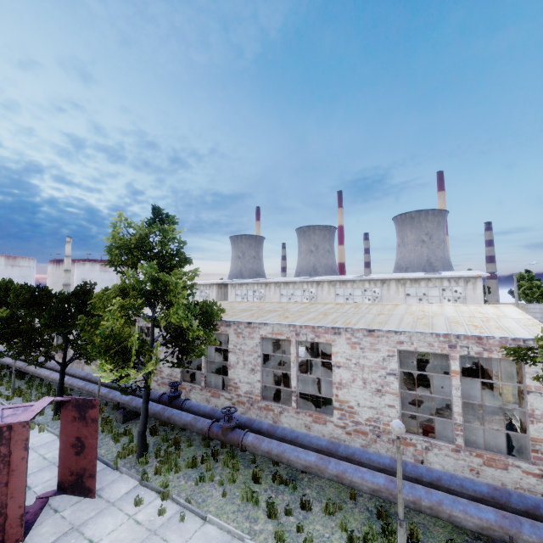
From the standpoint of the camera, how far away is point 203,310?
11859 millimetres

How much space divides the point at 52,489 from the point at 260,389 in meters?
8.20

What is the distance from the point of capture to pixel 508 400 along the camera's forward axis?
50.9 feet

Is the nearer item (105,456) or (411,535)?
(411,535)

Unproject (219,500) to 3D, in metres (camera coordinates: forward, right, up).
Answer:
(8.53, -1.64, -7.18)

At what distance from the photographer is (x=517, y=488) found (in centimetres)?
853

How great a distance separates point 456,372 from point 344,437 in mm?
5110

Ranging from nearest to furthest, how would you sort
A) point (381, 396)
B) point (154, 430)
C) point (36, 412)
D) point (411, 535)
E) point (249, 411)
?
point (411, 535) < point (36, 412) < point (381, 396) < point (154, 430) < point (249, 411)

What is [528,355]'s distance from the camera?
238 inches

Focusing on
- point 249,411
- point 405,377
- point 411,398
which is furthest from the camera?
point 405,377

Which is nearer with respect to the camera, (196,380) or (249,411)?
(249,411)

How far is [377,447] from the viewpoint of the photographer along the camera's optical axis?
34.9 feet

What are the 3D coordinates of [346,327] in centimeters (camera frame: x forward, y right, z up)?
(1133, 313, -232)

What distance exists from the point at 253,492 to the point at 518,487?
27.3 feet

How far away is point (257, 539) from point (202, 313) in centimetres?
752

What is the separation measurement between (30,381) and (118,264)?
16270mm

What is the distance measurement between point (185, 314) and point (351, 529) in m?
8.88

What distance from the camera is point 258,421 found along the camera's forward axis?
36.1ft

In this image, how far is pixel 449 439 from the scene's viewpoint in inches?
461

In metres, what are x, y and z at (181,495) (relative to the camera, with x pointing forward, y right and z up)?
(8.76, -2.91, -7.21)

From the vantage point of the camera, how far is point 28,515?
784cm

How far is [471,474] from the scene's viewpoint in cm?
912

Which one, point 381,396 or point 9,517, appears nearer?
point 9,517
